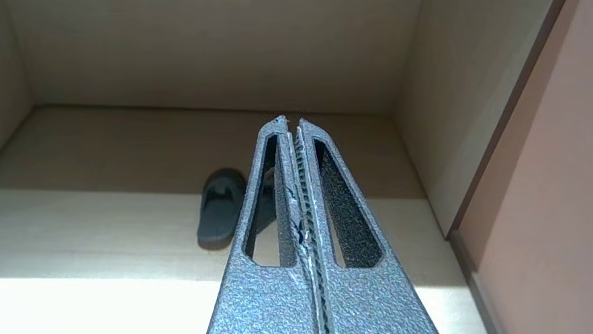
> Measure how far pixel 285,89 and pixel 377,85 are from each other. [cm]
Just about 28 centimeters.
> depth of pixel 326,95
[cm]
Around 137 centimeters.
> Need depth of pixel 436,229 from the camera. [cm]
Somewhere near 107 centimeters.
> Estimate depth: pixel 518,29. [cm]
76 centimeters, roughly.
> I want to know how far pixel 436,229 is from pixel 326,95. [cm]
Approximately 53 centimeters.
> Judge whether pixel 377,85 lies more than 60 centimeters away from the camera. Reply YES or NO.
YES
